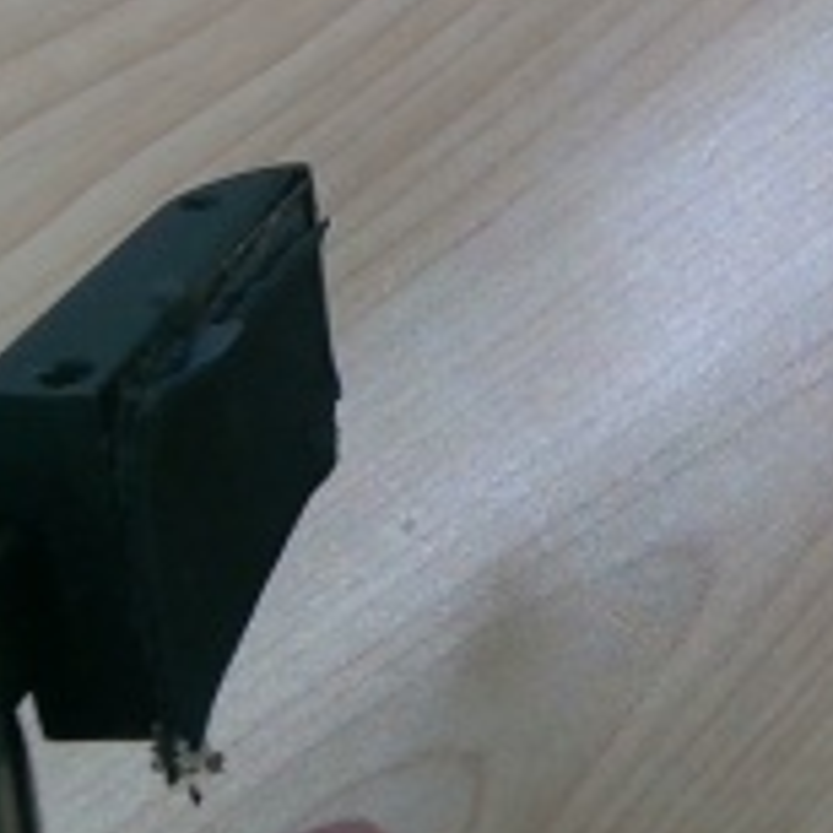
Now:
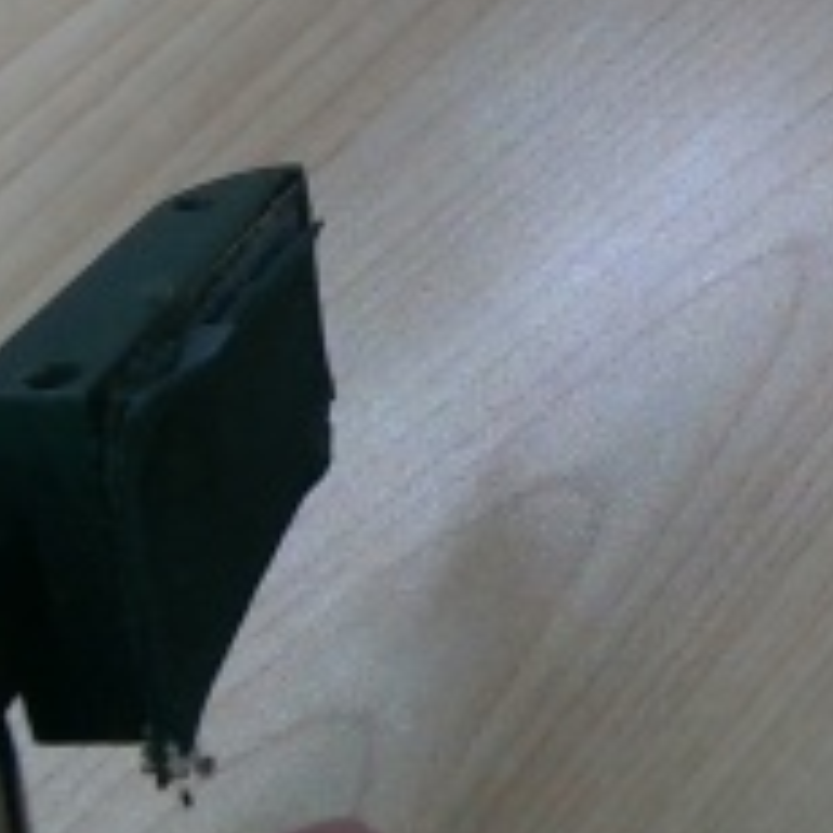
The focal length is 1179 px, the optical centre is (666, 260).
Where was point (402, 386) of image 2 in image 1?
[529, 449]
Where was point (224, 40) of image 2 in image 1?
[384, 118]
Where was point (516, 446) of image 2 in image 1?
[632, 514]
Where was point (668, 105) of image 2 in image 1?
[788, 211]
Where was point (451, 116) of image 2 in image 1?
[588, 204]
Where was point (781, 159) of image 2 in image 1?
out of view
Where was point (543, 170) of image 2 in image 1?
[670, 261]
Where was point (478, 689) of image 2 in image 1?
[583, 742]
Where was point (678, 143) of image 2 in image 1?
[796, 247]
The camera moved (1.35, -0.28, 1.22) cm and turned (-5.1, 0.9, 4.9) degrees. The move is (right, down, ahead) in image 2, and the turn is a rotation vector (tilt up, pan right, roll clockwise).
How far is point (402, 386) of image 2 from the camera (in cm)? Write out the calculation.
Same point in image 1: (529, 449)
Lens distortion: small
With the camera's turn undone = (529, 449) rotated by (5.1, -0.9, -4.9) degrees = (524, 355)
Shift in x = 524 - 402 = 122 px
Pixels from centre = 524 - 666 = -142 px
Depth = (focal length · move right - pixels from centre · move ahead) / shift = (1179 · 1.35 - (-142) · 1.22) / 122 = (1591.65 - (-173.24)) / 122 = 1764.89 / 122 = 14.5 cm
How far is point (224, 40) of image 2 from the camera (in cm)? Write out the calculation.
Same point in image 1: (384, 118)
Lens distortion: small
With the camera's turn undone = (384, 118) rotated by (5.1, -0.9, -4.9) degrees = (344, 35)
Shift in x = 344 - 224 = 120 px
Pixels from centre = 344 - 666 = -322 px
Depth = (focal length · move right - pixels from centre · move ahead) / shift = (1179 · 1.35 - (-322) · 1.22) / 120 = (1591.65 - (-392.84)) / 120 = 1984.49 / 120 = 16.5 cm
